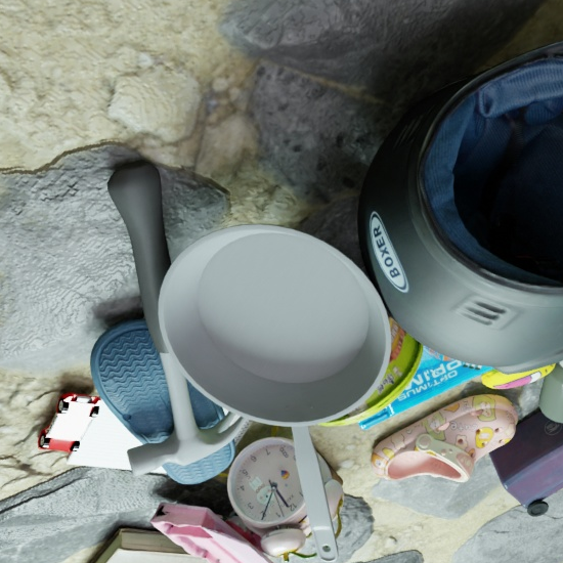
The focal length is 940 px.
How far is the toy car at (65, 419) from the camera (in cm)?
95.6
